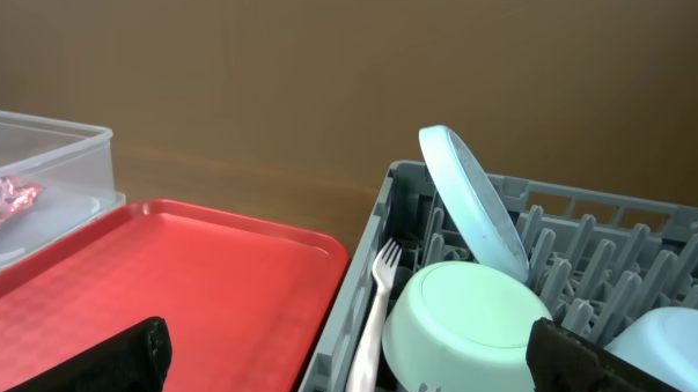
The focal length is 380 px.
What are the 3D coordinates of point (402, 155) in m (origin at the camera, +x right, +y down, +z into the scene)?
(0.086, -0.065, 0.608)

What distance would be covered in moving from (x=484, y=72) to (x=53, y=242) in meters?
0.583

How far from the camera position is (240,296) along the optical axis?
36.6 centimetres

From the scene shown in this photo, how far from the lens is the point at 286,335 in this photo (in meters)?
0.324

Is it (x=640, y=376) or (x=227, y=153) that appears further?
(x=227, y=153)

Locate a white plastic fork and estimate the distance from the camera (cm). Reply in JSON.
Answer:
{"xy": [381, 280], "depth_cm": 31.7}

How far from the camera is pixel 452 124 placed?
0.573 metres

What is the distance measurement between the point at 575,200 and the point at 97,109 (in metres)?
0.799

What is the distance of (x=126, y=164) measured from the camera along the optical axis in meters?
0.633

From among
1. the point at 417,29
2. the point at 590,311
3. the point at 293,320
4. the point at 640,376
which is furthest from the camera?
the point at 417,29

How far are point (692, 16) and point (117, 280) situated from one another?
725mm

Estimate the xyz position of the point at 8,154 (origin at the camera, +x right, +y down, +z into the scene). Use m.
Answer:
(-0.471, -0.058, 0.516)

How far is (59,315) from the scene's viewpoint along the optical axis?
0.324 m

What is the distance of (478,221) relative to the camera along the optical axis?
0.964ft

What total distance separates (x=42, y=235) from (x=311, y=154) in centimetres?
37.7

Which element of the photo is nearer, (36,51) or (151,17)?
(151,17)

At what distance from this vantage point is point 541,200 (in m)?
0.452

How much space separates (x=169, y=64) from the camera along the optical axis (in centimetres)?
63.0
